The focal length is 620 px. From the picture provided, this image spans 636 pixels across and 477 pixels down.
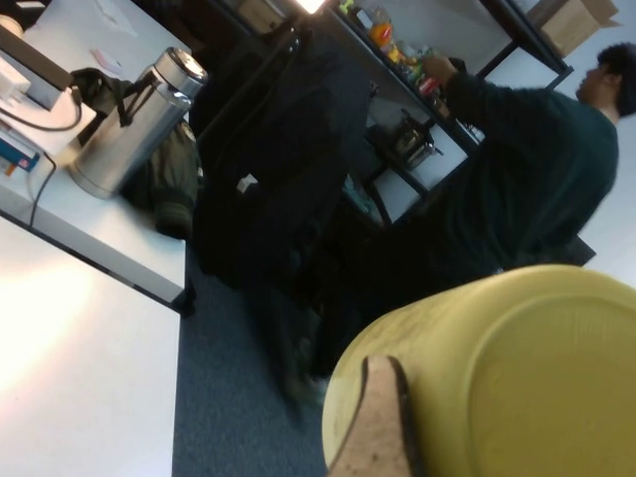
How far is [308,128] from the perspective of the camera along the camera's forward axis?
1888 millimetres

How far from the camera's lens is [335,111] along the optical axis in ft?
6.27

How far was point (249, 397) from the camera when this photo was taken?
2.30 m

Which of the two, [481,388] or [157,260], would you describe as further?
[157,260]

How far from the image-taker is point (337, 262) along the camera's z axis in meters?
3.19

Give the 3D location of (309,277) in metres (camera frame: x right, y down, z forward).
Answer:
(-0.043, 0.203, 3.205)

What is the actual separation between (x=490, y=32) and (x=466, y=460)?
339.4 centimetres

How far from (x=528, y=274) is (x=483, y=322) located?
0.01 metres

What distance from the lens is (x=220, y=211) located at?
2027 millimetres

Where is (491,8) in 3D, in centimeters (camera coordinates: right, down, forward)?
(82.0, -109.0, 299.1)

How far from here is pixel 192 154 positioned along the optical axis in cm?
110.7

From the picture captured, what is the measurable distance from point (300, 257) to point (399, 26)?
1.48m

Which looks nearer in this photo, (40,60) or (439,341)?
(439,341)

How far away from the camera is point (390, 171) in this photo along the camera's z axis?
3.54 m

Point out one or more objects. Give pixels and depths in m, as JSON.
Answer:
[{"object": "cup", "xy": [538, 385], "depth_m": 0.108}]

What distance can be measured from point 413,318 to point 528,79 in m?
3.38

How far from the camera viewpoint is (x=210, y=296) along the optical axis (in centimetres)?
262.0

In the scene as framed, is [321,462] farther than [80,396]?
Yes
